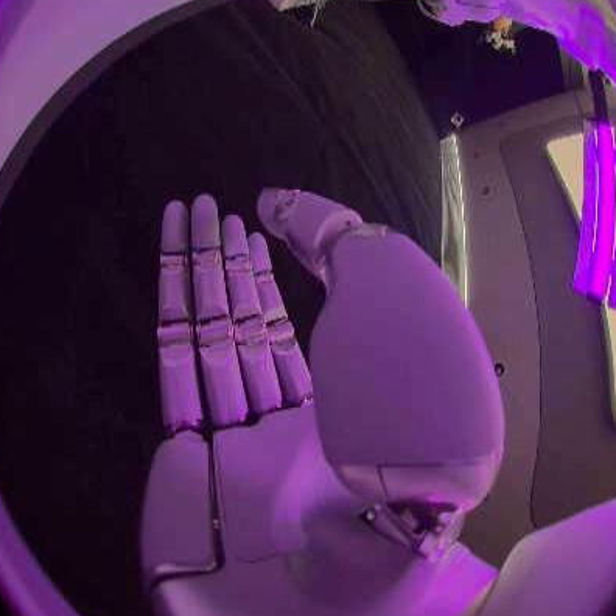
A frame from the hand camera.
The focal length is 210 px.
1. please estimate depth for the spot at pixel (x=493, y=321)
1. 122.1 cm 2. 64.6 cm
1
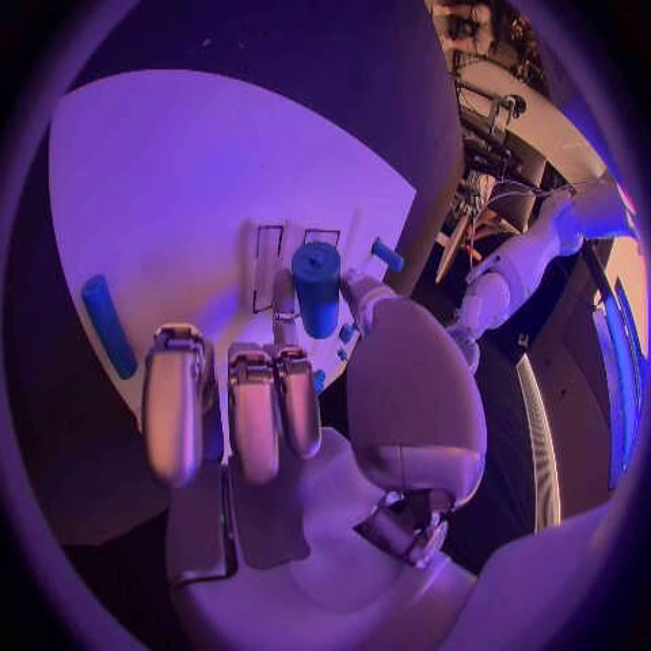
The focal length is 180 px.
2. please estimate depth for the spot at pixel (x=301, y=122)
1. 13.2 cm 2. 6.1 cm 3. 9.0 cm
3
